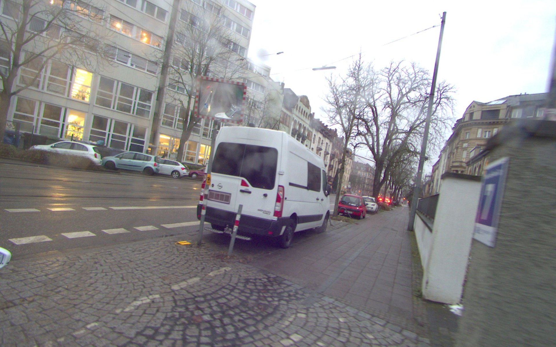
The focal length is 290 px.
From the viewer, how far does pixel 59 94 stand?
2604cm

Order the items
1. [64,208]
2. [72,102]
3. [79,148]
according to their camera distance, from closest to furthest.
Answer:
[64,208] → [79,148] → [72,102]

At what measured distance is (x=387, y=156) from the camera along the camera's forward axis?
31150 mm

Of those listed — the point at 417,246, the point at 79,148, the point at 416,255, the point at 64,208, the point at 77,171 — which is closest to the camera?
the point at 64,208

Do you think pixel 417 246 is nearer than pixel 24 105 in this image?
Yes

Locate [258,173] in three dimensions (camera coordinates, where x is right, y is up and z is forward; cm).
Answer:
(-42, 15, 587)

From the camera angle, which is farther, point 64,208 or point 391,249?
point 391,249

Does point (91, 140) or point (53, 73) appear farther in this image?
point (53, 73)

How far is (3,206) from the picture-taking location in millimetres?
5769

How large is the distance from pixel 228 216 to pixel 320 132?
250 feet

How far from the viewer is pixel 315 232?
979 cm

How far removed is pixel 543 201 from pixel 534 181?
109 mm

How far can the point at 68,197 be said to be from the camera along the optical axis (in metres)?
7.71

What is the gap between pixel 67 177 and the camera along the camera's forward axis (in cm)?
1193

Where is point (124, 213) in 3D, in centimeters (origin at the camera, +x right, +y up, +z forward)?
(-384, -78, 709)

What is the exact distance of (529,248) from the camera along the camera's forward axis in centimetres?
151

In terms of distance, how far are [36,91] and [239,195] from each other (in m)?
28.7

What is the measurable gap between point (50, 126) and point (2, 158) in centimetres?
1370

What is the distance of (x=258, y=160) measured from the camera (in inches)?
228

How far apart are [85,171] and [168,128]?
20582mm

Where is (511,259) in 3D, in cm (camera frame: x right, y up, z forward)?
(773, -250, 951)

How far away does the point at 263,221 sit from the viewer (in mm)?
5774

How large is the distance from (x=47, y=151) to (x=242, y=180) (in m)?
15.8
